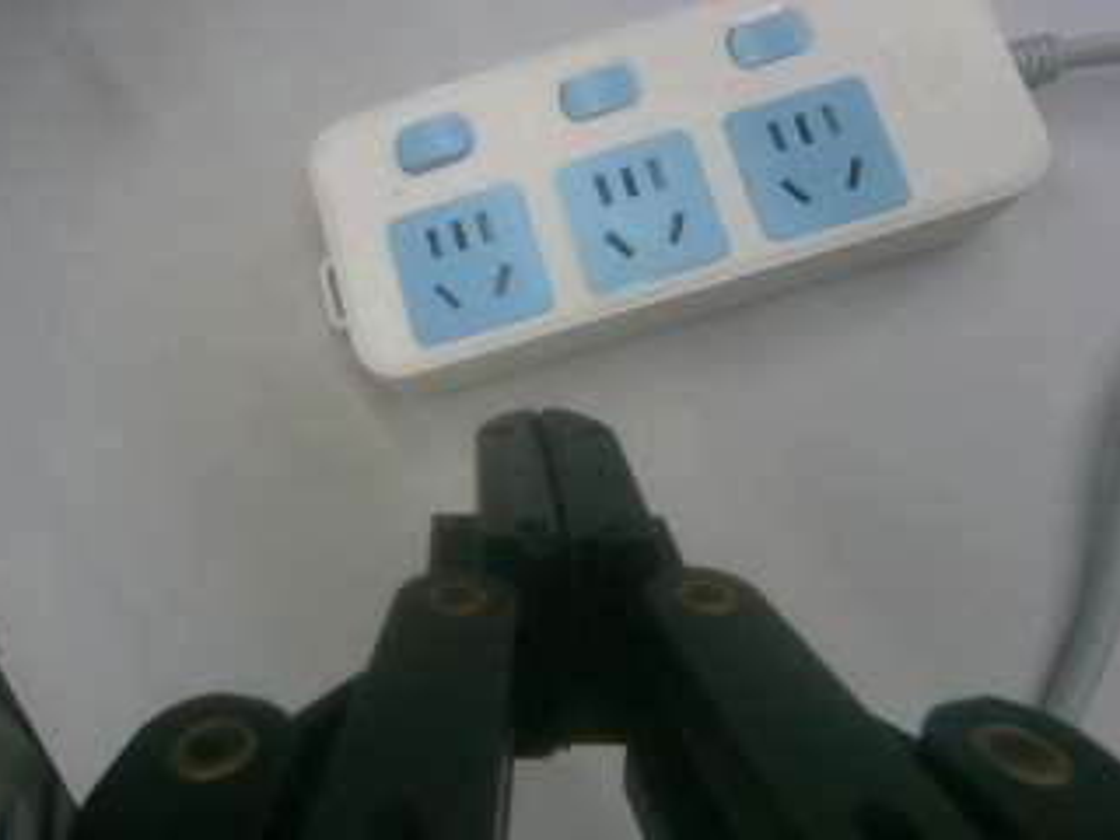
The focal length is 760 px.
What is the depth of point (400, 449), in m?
0.207
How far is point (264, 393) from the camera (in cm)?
21.4
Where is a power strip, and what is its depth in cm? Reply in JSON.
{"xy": [747, 148], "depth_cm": 17.7}
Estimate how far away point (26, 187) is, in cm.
23.2
